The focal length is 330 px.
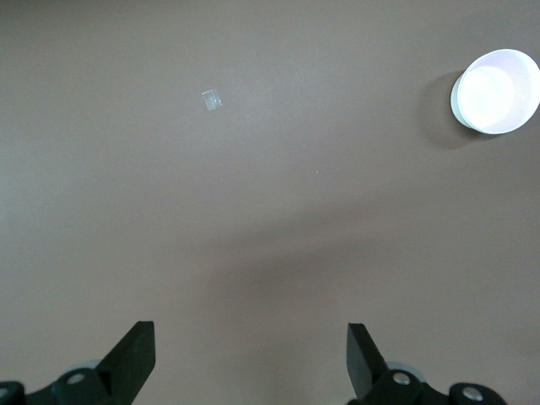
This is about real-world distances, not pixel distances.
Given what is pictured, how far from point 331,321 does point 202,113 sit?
1.391 ft

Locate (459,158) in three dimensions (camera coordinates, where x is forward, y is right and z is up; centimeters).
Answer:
(53.7, 30.9, 7.9)

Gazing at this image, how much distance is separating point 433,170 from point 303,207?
224mm

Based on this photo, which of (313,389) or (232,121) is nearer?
(232,121)

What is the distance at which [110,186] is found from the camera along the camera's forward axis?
55.4cm

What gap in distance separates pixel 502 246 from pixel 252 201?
0.439m

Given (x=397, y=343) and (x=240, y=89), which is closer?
(x=240, y=89)

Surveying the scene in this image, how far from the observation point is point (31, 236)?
572 mm

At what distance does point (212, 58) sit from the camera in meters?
0.516

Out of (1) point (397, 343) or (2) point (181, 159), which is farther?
(1) point (397, 343)

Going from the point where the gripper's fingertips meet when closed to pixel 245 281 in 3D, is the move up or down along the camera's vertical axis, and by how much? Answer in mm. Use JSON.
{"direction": "down", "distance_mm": 71}

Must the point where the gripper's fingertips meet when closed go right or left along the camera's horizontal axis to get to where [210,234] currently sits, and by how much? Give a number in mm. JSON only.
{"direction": "left", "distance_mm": 97}

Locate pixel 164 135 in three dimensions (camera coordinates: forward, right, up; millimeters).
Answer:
(538, -179, 117)

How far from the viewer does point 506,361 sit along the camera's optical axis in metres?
0.598

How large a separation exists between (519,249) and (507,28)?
36.1cm

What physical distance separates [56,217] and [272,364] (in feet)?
1.539

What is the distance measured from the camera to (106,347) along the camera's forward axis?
0.606m

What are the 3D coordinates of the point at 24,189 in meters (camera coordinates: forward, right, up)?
(0.558, -0.426, 0.029)

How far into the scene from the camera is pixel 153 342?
15.2 centimetres

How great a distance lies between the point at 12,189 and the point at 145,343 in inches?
22.86

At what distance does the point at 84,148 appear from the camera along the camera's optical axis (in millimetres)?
544

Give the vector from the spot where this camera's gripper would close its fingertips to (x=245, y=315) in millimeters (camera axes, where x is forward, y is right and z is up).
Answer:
(427, -38, -136)

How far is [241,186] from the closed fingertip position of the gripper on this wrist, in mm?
400

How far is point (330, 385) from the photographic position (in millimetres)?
612

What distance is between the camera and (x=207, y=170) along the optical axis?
1.794 feet
